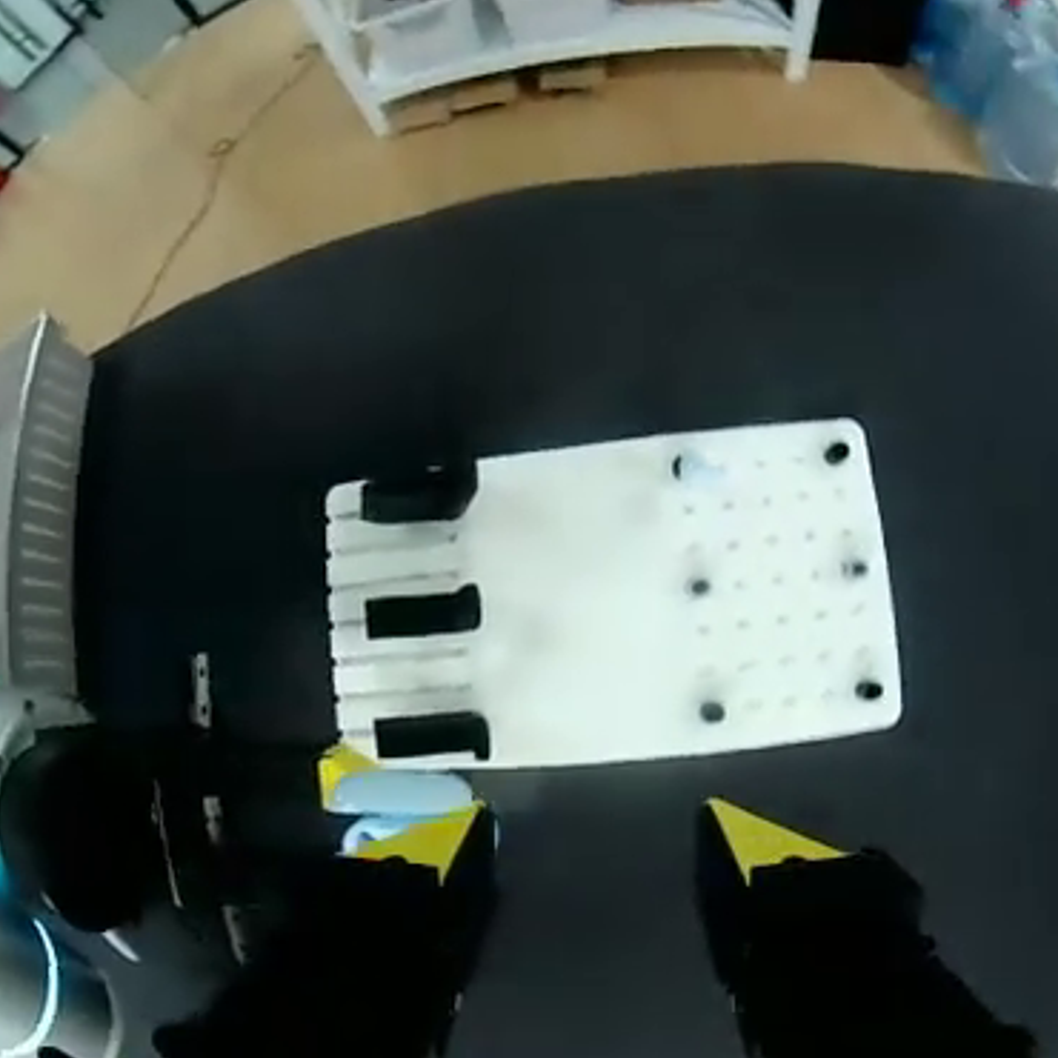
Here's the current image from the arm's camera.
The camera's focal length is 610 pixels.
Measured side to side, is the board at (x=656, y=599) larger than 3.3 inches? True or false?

True

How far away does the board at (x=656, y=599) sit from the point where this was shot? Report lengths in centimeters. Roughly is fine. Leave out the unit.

30

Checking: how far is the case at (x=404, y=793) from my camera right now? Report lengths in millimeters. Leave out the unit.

174

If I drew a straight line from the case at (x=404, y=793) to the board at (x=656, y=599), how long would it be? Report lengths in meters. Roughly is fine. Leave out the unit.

0.16

